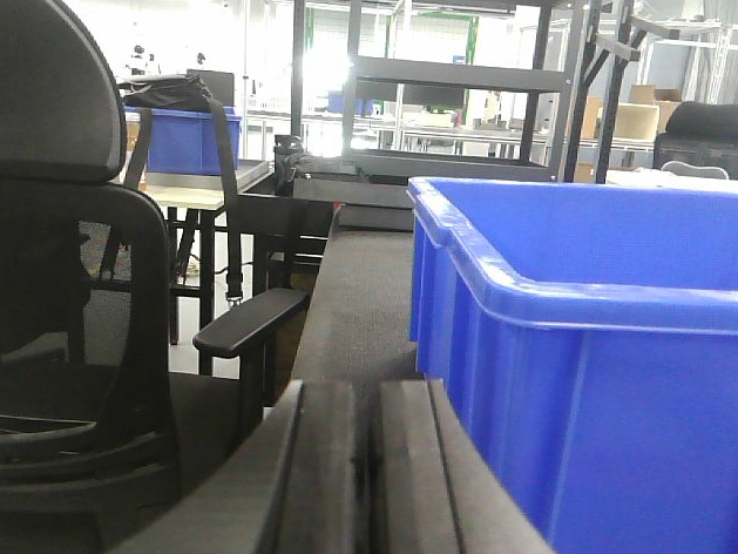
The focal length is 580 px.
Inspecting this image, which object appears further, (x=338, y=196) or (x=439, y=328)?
(x=338, y=196)

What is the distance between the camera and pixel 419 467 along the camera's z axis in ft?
0.271

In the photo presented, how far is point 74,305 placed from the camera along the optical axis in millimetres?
775

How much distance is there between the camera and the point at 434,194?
485 millimetres

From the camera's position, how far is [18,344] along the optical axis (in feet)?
2.564

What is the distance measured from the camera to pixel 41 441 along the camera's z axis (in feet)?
2.612

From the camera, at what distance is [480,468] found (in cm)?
8.3

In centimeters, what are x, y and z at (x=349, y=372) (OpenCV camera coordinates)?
(-1.9, 8.9, 54.3)

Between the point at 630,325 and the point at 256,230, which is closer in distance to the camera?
the point at 630,325

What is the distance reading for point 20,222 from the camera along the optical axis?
29.53 inches

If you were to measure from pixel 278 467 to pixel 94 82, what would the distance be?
75.9cm

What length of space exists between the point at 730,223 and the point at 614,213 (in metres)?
0.113

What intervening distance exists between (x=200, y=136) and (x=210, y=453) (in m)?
0.891

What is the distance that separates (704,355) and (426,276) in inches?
9.40

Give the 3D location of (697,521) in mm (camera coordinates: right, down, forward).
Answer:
(157, 117, 287)

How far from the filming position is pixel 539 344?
0.823 ft

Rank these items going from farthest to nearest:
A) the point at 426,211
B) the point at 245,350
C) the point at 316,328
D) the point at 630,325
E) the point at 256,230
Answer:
1. the point at 256,230
2. the point at 245,350
3. the point at 316,328
4. the point at 426,211
5. the point at 630,325

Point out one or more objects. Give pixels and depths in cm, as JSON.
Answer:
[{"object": "bin", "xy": [582, 348], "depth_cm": 24.8}, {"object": "black office chair", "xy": [78, 289], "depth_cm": 77.4}]
